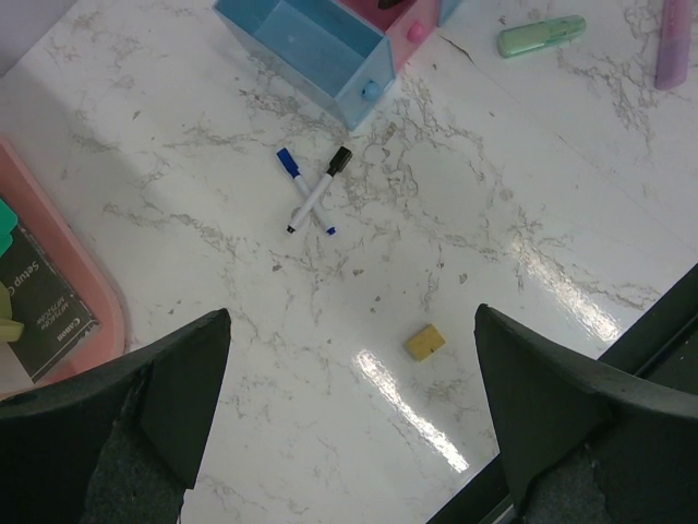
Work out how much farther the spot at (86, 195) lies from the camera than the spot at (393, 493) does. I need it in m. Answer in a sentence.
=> Along the optical axis, the spot at (86, 195) is offset behind the spot at (393, 493) by 0.080 meters.
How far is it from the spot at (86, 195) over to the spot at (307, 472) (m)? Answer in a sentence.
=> In the real scene, the spot at (86, 195) and the spot at (307, 472) are separated by 0.391 meters, point to point.
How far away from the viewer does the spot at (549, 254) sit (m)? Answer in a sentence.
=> The z-distance from the camera to the spot at (549, 254) is 0.411 meters.
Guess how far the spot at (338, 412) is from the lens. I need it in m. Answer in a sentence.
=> The camera sees the spot at (338, 412) at a depth of 0.422 meters.
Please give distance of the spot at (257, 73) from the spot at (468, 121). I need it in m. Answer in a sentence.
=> A string stretched from the spot at (257, 73) to the spot at (468, 121) would measure 0.237 meters.
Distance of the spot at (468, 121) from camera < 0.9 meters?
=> Yes
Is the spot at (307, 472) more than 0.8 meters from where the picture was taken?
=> No
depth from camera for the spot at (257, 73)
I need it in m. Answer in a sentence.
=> Looking through the camera, the spot at (257, 73) is about 0.475 meters away.
